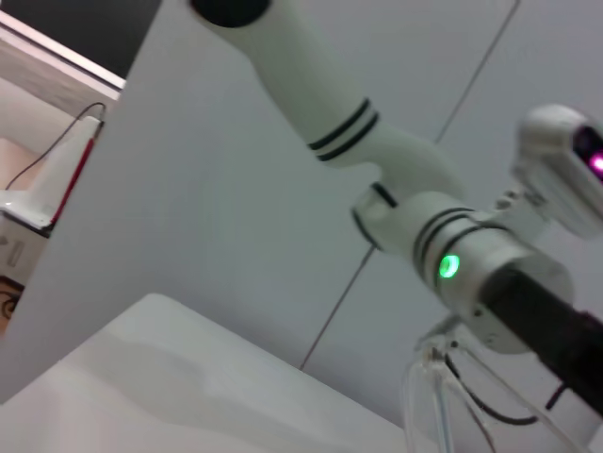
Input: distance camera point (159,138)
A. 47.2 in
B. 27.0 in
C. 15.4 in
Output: B
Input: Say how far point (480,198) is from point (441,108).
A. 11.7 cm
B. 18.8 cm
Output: A
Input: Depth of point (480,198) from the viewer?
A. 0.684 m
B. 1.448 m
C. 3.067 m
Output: A
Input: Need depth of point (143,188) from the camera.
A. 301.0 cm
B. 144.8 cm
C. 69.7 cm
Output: C
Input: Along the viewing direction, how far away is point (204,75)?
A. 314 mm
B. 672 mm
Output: B
